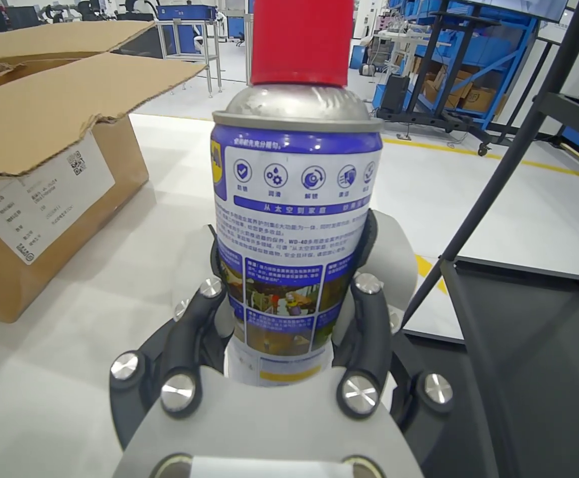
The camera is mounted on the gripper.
camera range to the upright red-capped spray can at pixel (297, 182) ... 7 cm
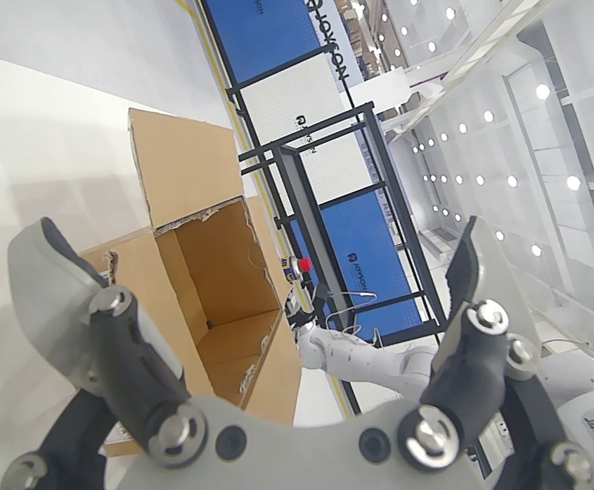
camera range to the box at pixel (183, 181) ... 40 cm
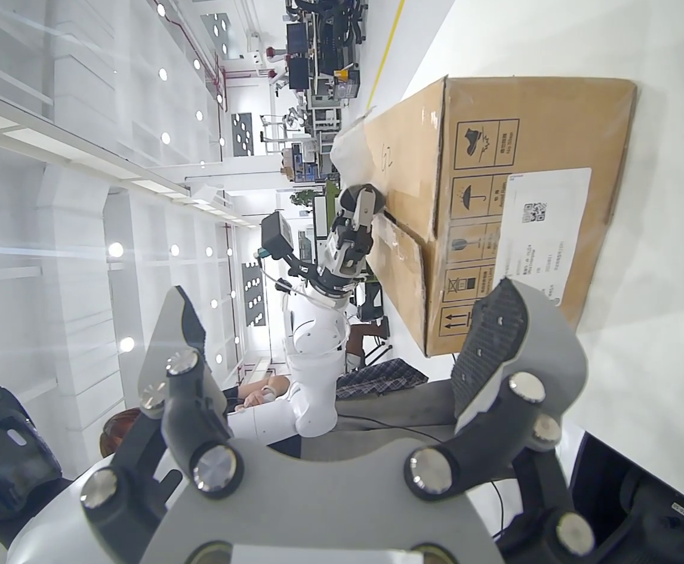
camera range to the white label at pixel (540, 232) ... 25 cm
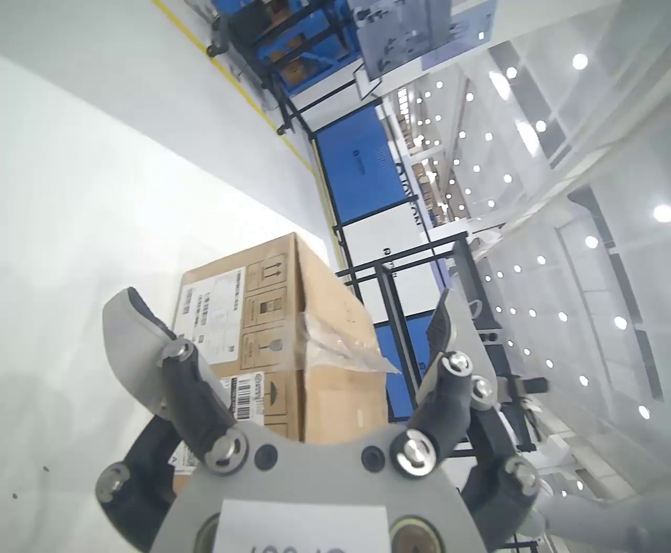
camera range to the point at (259, 73) ... 224 cm
